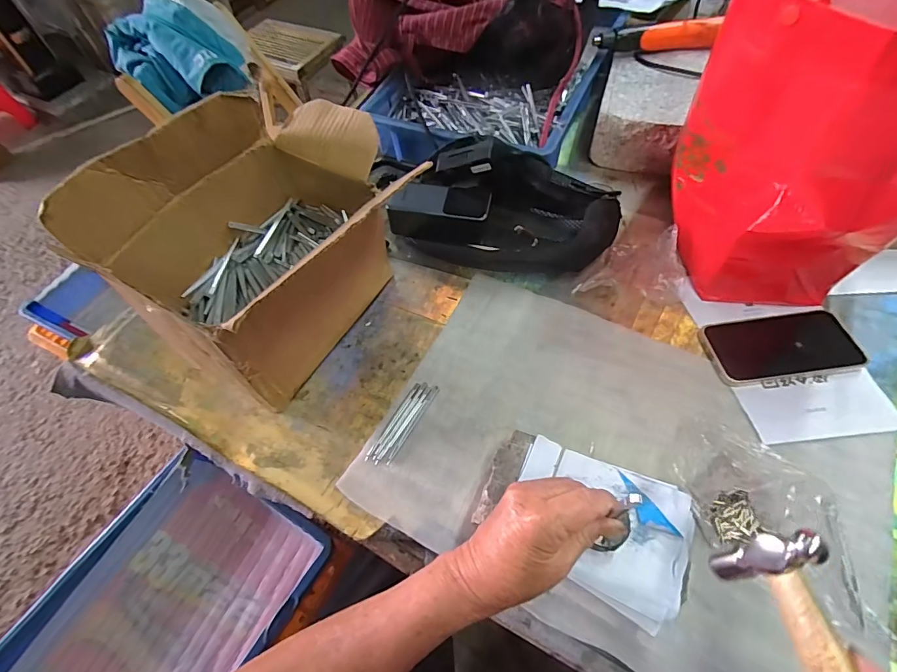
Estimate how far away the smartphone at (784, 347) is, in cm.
46.4
